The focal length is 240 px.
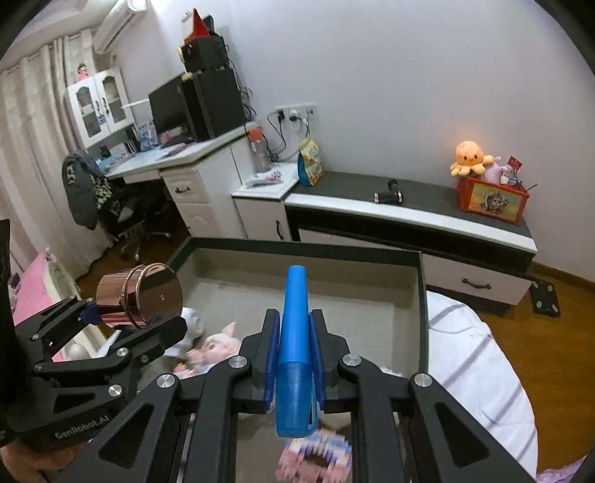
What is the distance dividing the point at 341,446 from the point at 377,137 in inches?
46.67

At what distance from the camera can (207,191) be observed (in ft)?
3.396

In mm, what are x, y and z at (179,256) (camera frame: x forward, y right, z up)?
(271, -149, -17)

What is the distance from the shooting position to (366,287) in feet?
0.799

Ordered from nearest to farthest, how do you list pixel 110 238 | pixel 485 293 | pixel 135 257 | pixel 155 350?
pixel 155 350 → pixel 485 293 → pixel 135 257 → pixel 110 238

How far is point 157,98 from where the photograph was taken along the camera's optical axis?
1206mm

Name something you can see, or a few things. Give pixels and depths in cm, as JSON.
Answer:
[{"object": "blue plastic tube", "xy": [294, 339], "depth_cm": 9.4}]

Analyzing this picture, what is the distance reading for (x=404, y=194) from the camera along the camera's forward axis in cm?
98.0

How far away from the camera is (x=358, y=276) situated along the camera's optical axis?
0.242 m

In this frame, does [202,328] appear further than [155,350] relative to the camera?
Yes

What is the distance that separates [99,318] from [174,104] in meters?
1.575

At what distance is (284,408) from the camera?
0.071 meters

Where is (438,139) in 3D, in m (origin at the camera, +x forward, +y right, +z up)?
(0.886, 0.655, 0.487)

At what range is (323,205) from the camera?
0.988m

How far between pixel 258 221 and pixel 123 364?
3.794ft

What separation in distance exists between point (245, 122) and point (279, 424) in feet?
4.519

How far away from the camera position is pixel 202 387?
58 millimetres

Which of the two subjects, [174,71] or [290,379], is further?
[174,71]
